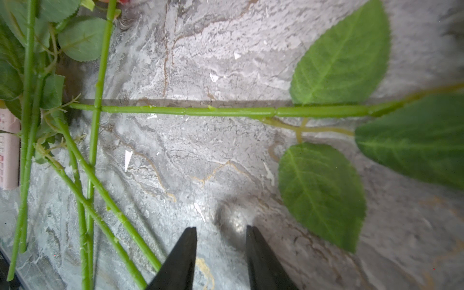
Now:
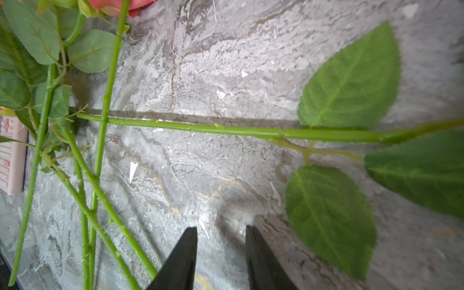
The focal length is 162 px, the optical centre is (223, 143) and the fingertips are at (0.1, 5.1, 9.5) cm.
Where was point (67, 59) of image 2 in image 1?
[58, 47]
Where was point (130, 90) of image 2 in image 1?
[122, 77]
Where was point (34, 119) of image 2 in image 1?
[26, 110]
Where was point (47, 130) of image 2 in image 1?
[39, 121]
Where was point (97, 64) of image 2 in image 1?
[89, 52]
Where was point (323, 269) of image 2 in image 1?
[315, 243]
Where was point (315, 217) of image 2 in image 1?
[307, 192]
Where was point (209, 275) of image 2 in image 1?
[205, 256]
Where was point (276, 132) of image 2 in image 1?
[269, 111]
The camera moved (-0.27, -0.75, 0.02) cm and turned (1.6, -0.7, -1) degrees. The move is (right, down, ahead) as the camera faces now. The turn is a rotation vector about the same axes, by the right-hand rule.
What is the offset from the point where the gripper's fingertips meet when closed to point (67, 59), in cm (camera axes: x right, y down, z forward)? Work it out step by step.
Same point in image 1: (58, 47)
Lens distortion: small
Corrected for the turn = (58, 47) rotated by (-1.6, 0.7, 1) degrees = (66, 51)
Shift in y = 51 - 59 = -8 px, too small to triangulate
Estimated depth ≈ 15.6 cm
Right of the camera ≈ -15.0 cm
Down from the camera ≈ -7.5 cm
Offset = (right, down, depth) - fingertips = (-15.0, -7.5, 15.6) - (0.1, 5.1, 9.5) = (-15.1, -12.6, 6.1) cm
Would closing now pinch that exact spot? no
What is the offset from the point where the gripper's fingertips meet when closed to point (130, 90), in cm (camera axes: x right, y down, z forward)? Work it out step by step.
Same point in image 1: (122, 77)
Lens distortion: small
Corrected for the turn = (122, 77) rotated by (-1.6, 0.7, 1) degrees = (127, 81)
Shift in y = 81 - 90 = -9 px, too small to triangulate
Estimated depth ≈ 15.9 cm
Right of the camera ≈ -9.1 cm
Down from the camera ≈ -4.8 cm
Offset = (right, down, depth) - fingertips = (-9.1, -4.8, 15.9) - (0.1, 5.1, 9.5) = (-9.2, -9.9, 6.4) cm
Would closing now pinch that exact spot? no
